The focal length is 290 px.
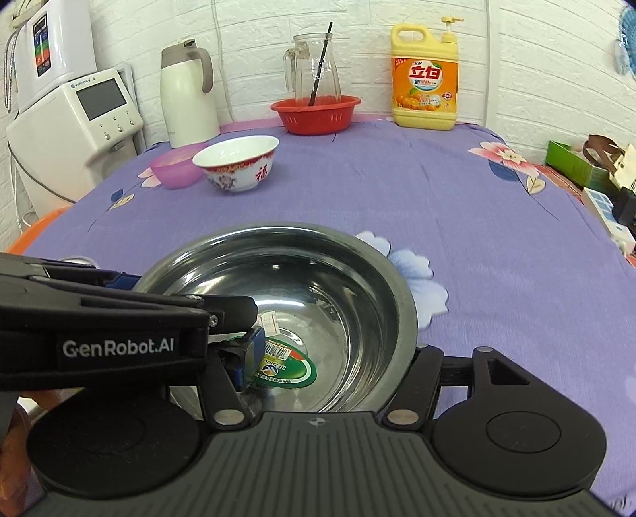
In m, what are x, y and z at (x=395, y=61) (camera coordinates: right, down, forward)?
(0.157, -0.401, 0.493)

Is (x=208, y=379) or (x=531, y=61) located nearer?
(x=208, y=379)

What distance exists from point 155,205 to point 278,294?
11.90 inches

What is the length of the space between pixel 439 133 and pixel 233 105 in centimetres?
50.5

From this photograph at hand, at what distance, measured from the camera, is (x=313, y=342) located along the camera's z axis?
5.56 inches

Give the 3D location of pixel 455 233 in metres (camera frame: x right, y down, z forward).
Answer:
(0.127, -0.023, 0.254)

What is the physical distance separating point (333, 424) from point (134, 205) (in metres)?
0.436

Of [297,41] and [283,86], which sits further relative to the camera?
[283,86]

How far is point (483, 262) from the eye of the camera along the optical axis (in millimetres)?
219

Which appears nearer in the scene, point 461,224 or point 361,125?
point 461,224

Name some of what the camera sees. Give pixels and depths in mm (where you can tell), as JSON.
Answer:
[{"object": "steel bowl", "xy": [286, 294], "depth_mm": 160}, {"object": "white ceramic bowl", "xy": [237, 161]}, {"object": "white appliance", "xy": [76, 119]}, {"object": "purple plastic bowl", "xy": [175, 167], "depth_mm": 364}]

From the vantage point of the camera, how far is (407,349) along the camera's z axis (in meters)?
0.096

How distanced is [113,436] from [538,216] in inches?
14.94

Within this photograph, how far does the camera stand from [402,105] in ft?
1.796

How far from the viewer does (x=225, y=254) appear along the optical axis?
0.159m

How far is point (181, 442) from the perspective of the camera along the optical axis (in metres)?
0.045

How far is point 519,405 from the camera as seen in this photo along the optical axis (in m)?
0.051

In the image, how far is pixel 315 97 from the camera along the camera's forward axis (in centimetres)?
52.9
